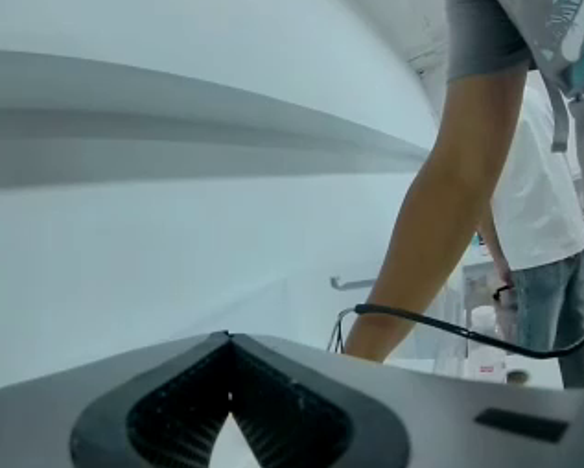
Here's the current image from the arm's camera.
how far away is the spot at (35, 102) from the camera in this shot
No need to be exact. around 31 centimeters
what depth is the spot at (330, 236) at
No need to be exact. around 101 centimeters
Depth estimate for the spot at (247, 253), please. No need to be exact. around 68 centimeters
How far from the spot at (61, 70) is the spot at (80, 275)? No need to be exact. around 33 centimeters
